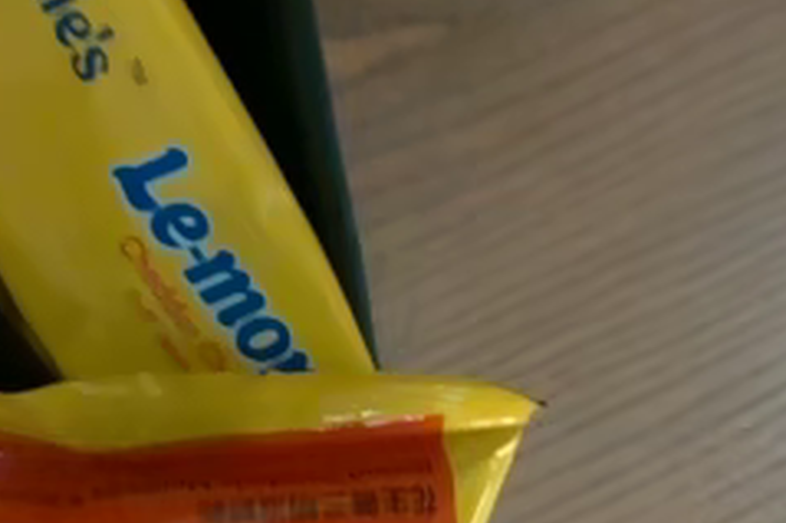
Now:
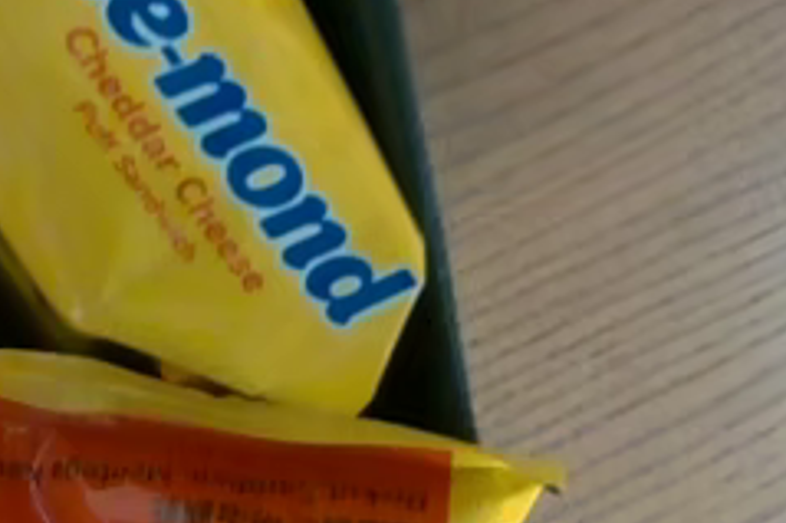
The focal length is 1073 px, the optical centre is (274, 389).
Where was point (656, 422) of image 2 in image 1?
[610, 439]
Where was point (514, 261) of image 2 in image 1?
[479, 292]
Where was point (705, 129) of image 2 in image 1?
[648, 179]
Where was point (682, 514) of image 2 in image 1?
out of view
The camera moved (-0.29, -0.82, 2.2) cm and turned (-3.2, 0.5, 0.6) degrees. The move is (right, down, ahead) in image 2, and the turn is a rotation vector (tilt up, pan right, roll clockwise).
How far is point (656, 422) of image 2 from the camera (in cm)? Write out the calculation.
In image 1: (610, 439)
Lens distortion: small
Corrected for the turn = (610, 439) rotated by (3.2, -0.5, -0.6) degrees = (600, 376)
Parallax in x = 600 − 656 = -56 px
Pixels from centre = 600 − 274 = 326 px
Depth = (focal length × move right − pixels from centre × move ahead) / parallax = (1073 × (-0.29) − 326 × 2.2) / (-56) = (-311.17 − 717.2) / (-56) = -1028.37 / (-56) = 18.4 cm
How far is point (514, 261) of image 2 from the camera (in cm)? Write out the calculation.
In image 1: (479, 292)
Lens distortion: small
Corrected for the turn = (479, 292) rotated by (3.2, -0.5, -0.6) degrees = (469, 229)
Parallax in x = 469 − 514 = -45 px
Pixels from centre = 469 − 274 = 195 px
Depth = (focal length × move right − pixels from centre × move ahead) / parallax = (1073 × (-0.29) − 195 × 2.2) / (-45) = (-311.17 − 429) / (-45) = -740.17 / (-45) = 16.4 cm
